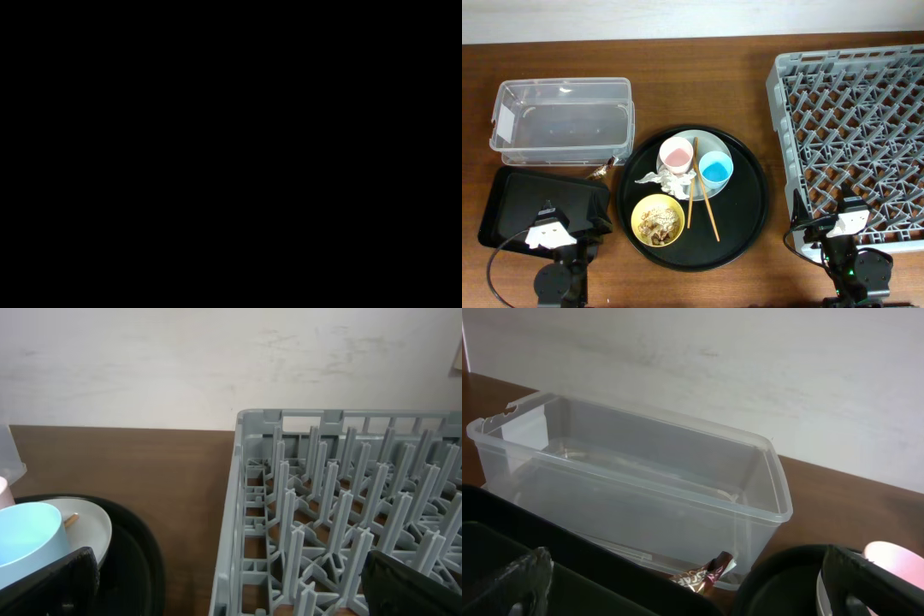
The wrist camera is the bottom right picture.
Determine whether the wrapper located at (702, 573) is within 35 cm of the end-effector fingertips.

yes

